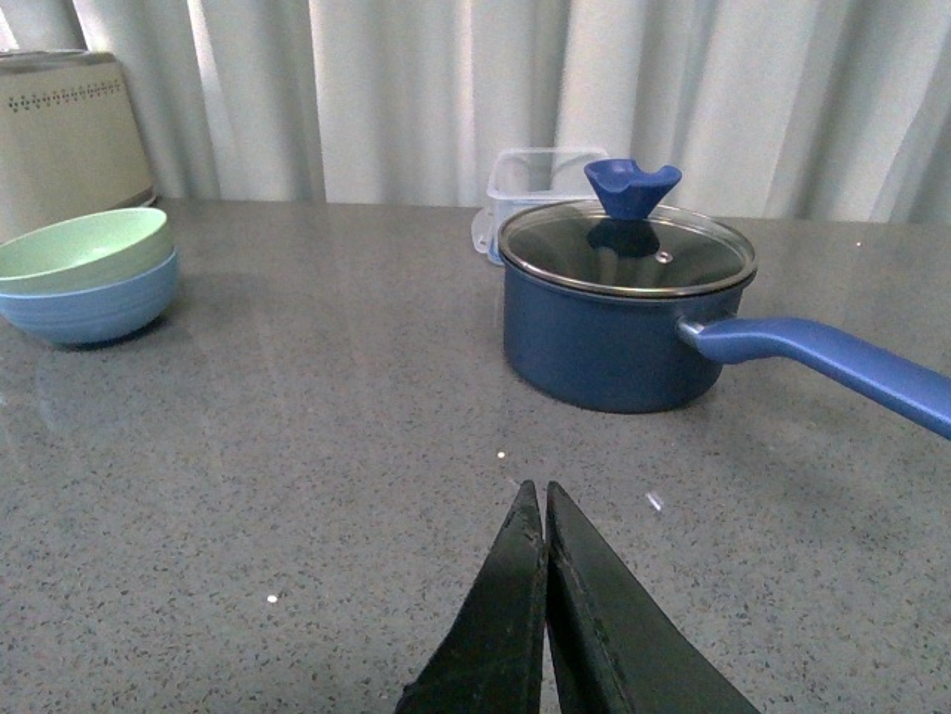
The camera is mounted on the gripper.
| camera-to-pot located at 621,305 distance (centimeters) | 34 |
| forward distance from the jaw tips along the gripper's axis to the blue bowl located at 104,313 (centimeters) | 31 |
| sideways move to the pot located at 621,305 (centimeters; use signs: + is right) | +7 |
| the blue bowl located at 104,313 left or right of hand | left |
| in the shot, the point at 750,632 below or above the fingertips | below |
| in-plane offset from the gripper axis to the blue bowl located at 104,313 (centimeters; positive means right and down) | (-28, +11) |
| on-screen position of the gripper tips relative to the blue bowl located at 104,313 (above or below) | below |
